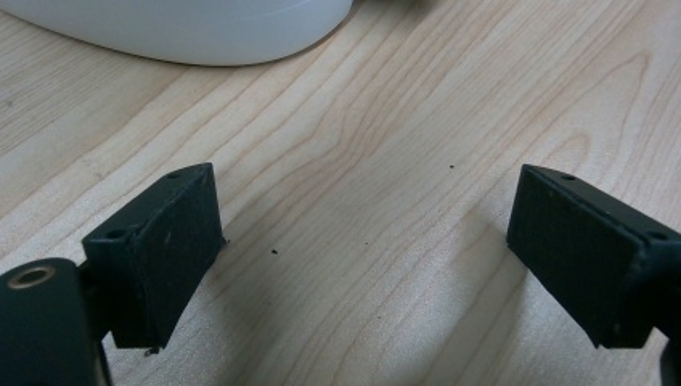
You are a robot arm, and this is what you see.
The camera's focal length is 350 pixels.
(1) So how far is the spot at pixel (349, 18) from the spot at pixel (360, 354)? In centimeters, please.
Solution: Approximately 11.9cm.
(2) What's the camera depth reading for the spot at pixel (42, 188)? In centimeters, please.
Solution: Approximately 10.6cm.
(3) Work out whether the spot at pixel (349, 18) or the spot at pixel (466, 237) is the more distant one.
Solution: The spot at pixel (349, 18).
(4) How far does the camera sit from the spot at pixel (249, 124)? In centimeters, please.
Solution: Approximately 11.6cm.
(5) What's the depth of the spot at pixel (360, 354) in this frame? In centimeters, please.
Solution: Approximately 8.8cm.
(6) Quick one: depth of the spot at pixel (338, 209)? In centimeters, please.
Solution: Approximately 10.4cm.
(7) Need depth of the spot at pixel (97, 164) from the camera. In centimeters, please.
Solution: Approximately 11.0cm.
